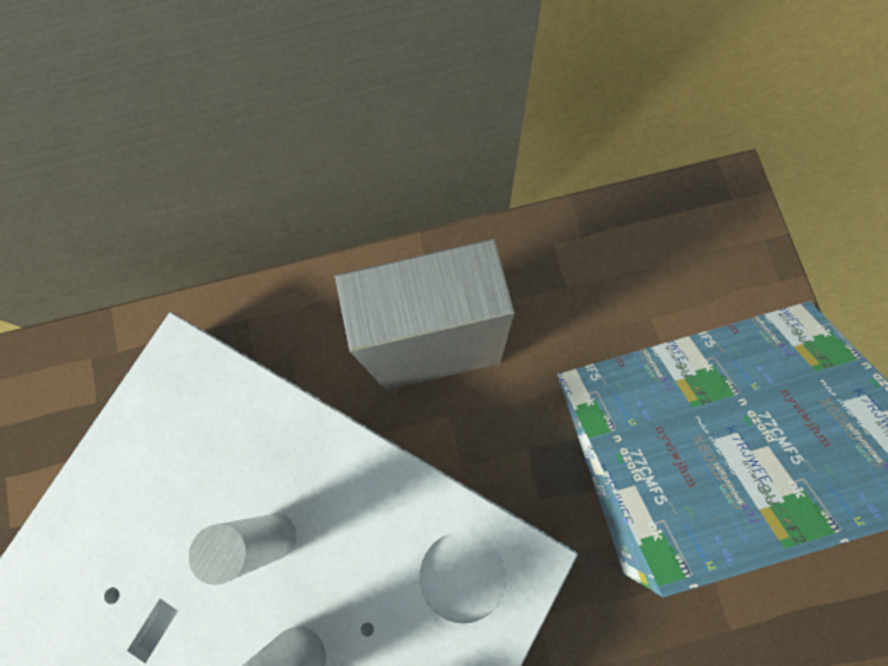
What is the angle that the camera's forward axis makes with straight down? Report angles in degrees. 13 degrees
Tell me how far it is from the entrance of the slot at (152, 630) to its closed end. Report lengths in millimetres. 9 mm
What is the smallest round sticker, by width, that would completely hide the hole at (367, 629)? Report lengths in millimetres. 5 mm
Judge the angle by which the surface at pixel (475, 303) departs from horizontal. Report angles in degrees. 0 degrees
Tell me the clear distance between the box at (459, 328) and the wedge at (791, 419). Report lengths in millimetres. 29 mm
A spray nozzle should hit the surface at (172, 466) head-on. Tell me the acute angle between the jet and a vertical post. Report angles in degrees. 0 degrees
